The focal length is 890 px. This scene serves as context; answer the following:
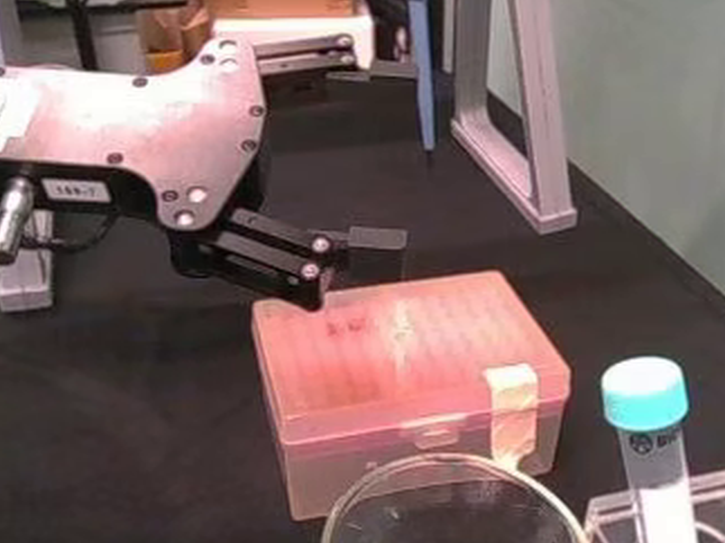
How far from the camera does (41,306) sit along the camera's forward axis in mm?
472

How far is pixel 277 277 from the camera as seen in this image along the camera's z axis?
27.6 cm

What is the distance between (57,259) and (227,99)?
0.856 feet

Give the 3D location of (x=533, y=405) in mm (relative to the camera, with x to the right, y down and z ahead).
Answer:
(67, 53, 344)

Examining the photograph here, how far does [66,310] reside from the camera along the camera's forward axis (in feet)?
1.55

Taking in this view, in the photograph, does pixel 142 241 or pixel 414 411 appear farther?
pixel 142 241

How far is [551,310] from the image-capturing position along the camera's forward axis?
18.63 inches

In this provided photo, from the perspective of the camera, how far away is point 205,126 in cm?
29.2

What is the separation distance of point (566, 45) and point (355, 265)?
1.16 m

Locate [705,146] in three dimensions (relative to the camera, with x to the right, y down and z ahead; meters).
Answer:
(0.416, -0.151, 1.053)

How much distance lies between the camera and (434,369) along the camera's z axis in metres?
0.35

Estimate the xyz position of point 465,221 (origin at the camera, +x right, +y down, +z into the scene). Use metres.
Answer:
(0.066, -0.032, 0.559)

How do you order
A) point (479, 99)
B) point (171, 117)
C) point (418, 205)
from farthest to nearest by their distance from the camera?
point (479, 99) > point (418, 205) > point (171, 117)

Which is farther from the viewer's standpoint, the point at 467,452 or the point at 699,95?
the point at 699,95

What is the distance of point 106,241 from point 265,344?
0.708ft

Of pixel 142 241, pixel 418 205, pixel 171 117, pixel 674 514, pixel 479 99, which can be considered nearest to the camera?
pixel 674 514

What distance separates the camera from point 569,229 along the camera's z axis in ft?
1.80

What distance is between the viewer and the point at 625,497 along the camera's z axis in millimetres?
257

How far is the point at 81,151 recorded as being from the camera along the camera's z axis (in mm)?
287

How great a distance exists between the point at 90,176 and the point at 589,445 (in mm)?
236

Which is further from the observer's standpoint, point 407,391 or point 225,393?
point 225,393

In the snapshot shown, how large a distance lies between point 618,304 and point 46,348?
299mm

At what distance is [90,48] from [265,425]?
0.91m
